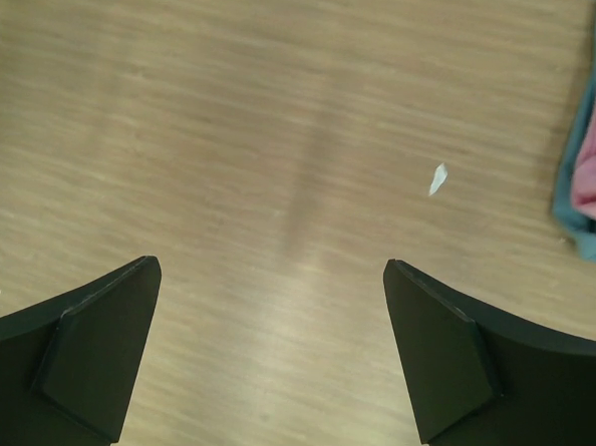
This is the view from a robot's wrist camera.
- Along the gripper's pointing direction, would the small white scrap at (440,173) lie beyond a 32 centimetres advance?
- no
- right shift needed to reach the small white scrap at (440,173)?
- yes
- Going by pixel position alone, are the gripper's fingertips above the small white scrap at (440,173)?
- no
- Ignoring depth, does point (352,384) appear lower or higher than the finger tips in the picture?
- lower
